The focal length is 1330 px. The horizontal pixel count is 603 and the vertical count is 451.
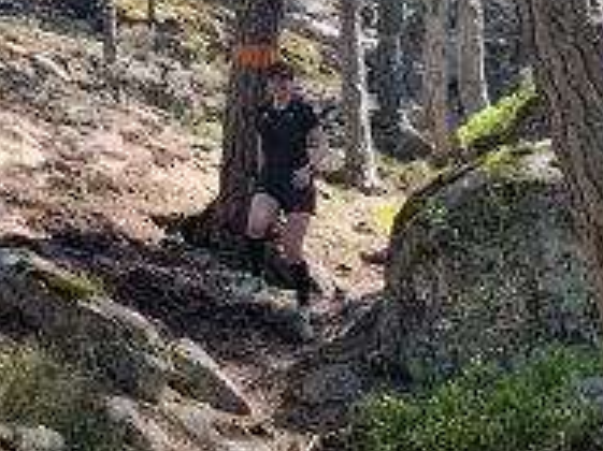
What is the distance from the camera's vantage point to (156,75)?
2604 centimetres

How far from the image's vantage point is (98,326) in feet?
24.3

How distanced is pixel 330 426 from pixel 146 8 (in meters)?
31.3

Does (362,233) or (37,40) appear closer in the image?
(362,233)

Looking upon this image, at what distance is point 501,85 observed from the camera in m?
32.2

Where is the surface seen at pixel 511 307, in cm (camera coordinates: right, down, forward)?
(125, 49, 824)

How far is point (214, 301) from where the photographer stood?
32.4ft

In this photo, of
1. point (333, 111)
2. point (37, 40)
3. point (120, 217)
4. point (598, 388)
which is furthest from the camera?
point (333, 111)

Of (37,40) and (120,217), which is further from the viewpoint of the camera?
(37,40)

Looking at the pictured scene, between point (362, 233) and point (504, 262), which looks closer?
point (504, 262)

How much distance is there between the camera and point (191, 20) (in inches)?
1501

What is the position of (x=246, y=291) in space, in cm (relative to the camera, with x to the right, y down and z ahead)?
(-42, 49, 1005)

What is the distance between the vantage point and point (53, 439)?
18.3 ft

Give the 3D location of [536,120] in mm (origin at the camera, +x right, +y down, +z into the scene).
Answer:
(2252, -1024, 13130)

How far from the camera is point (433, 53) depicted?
1750 cm

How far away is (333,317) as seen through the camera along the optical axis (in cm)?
991

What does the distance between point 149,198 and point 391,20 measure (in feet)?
58.3

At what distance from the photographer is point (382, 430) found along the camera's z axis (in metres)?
7.12

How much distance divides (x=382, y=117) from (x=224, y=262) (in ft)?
51.1

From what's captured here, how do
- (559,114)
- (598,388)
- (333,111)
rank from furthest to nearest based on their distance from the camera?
(333,111) → (598,388) → (559,114)

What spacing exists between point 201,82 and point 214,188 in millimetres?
15564

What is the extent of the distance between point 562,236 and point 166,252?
11.8ft

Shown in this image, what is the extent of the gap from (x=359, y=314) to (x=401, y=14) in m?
20.7
